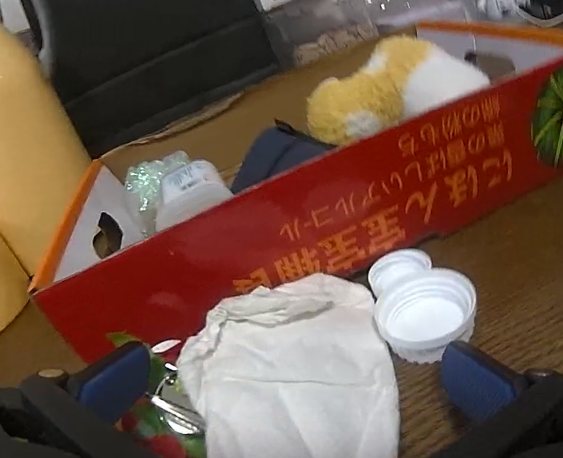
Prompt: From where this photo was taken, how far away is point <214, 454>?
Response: 4.9 inches

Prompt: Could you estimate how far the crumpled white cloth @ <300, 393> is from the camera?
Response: 5.7 inches

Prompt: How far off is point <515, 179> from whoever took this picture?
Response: 8.8 inches

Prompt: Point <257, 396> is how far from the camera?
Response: 5.5 inches

